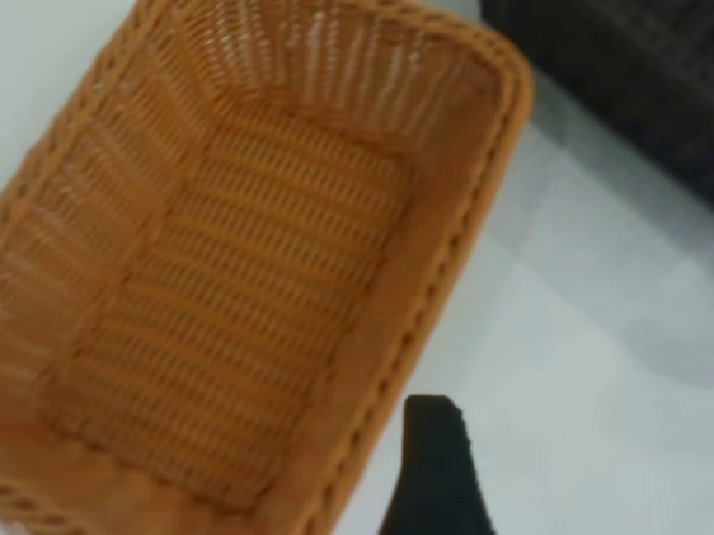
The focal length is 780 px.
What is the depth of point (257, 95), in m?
0.47
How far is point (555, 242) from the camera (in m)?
0.45
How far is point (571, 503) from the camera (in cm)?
40.6
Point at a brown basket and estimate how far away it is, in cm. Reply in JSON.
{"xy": [156, 365], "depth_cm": 41.5}
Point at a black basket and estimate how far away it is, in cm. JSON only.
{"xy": [621, 34], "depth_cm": 40.6}
